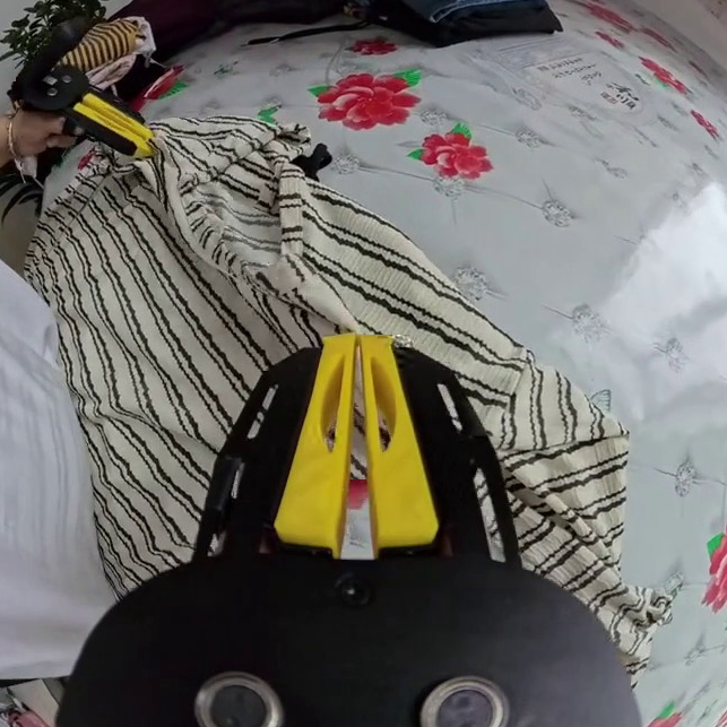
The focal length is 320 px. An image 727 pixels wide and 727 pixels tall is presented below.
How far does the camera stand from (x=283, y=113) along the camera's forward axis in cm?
42.9

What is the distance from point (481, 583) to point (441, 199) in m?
0.399

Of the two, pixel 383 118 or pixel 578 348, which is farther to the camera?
pixel 383 118

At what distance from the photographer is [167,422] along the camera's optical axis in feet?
1.002

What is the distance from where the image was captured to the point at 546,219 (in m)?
0.338

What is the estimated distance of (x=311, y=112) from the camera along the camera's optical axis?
1.386ft

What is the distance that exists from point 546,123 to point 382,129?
27.5cm

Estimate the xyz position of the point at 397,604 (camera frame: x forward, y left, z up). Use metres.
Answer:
(0.045, -0.006, -0.040)

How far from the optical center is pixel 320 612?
0.143ft

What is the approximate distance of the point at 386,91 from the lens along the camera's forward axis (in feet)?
1.379

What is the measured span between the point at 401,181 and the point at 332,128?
16.2 cm

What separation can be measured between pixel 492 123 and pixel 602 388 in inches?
16.01

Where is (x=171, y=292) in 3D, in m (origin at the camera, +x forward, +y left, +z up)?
(0.343, 0.237, 0.086)

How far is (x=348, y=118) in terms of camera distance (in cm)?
40.9

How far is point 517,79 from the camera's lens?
1.348 ft

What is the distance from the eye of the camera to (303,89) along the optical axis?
44.3 cm

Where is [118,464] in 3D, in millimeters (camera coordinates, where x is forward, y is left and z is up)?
(302, 290, -125)

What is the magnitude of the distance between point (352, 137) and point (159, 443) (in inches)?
18.96

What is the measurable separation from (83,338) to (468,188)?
0.567 metres

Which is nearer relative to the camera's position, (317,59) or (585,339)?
(585,339)
